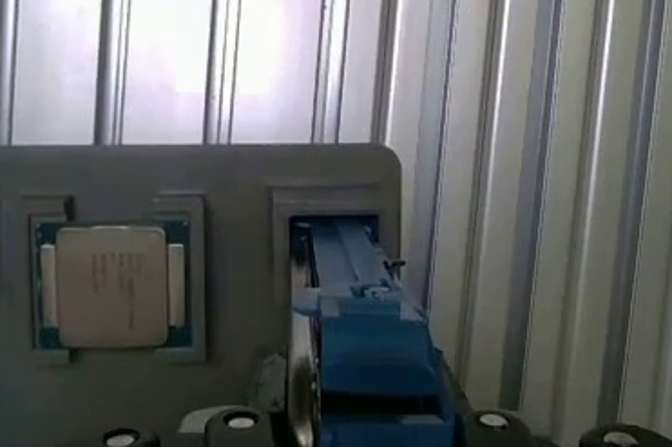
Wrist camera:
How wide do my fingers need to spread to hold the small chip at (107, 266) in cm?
3.7
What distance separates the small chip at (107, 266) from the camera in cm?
23.6
